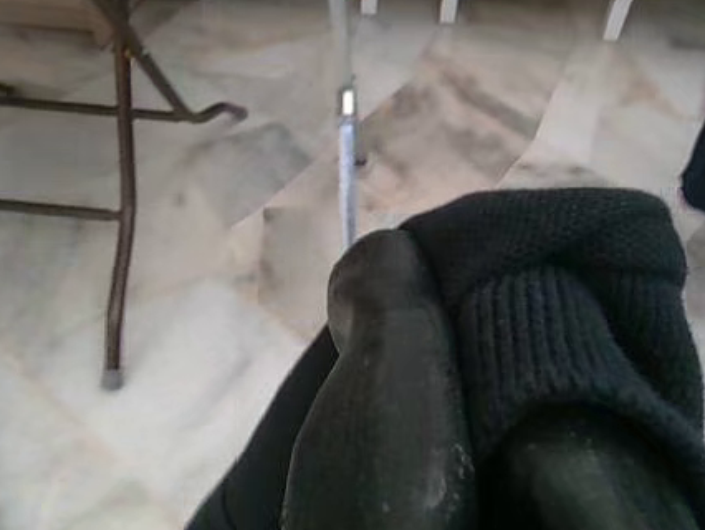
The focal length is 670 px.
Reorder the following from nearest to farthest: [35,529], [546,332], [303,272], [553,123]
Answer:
1. [546,332]
2. [35,529]
3. [303,272]
4. [553,123]

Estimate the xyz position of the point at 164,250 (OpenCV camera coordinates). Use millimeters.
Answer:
(-292, -22, 1061)

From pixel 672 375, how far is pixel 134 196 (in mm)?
883

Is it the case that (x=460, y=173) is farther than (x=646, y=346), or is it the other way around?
(x=460, y=173)

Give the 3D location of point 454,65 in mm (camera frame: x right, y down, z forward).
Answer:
(223, -437, 1441)

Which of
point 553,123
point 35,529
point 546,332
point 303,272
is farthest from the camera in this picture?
point 553,123

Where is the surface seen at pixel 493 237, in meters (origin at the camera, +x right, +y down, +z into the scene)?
(0.017, -0.003, 0.079)

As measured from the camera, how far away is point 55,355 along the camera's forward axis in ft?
3.073

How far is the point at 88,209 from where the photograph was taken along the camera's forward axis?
2.953ft

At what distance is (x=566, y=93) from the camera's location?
4.556 feet

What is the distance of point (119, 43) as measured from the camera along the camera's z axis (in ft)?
2.669

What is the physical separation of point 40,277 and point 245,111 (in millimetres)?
475

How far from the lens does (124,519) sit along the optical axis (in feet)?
2.620

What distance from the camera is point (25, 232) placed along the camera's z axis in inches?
42.32

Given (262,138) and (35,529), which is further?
(262,138)

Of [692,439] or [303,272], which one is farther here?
[303,272]

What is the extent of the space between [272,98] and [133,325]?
57.7 cm

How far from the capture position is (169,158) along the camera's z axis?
1.204 metres

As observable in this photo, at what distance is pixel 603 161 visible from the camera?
1.246m

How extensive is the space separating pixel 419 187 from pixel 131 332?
53.2 centimetres

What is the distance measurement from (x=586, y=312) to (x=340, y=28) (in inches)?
28.77

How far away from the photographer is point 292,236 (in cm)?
109.2
